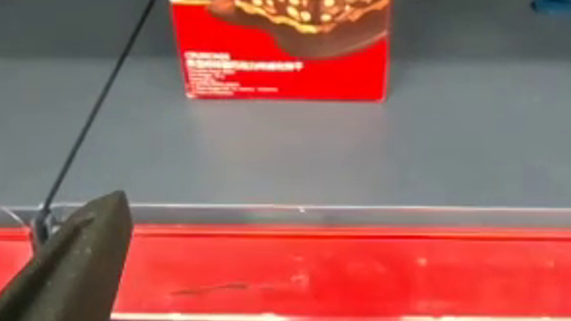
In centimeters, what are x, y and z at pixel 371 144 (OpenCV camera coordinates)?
(4.0, -0.7, 28.9)

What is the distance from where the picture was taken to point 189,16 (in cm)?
29.9

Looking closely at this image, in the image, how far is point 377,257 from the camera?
0.249m

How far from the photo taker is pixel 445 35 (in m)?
0.371

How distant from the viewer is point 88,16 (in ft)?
1.332

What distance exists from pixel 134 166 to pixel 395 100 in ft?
0.424

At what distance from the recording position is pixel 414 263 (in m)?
0.248

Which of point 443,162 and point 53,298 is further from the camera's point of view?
point 443,162

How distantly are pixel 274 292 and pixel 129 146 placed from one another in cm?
9.7

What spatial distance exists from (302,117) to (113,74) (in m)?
0.110

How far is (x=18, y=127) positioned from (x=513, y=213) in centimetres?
23.1

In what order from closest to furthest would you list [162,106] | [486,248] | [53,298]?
[53,298], [486,248], [162,106]

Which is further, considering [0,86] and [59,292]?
[0,86]

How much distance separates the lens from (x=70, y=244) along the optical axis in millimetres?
107

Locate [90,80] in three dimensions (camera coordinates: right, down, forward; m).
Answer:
(-0.101, -0.040, 0.346)

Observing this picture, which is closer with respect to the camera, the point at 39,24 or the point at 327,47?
the point at 327,47

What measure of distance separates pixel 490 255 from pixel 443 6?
20.8 centimetres

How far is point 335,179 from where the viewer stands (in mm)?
269

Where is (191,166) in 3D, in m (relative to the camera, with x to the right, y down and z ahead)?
(-0.040, 0.003, 0.281)

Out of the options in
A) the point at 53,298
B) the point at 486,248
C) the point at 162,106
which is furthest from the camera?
the point at 162,106

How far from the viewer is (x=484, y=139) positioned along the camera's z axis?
0.943ft

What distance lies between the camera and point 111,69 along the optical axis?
0.355 m

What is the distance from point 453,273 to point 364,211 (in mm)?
44
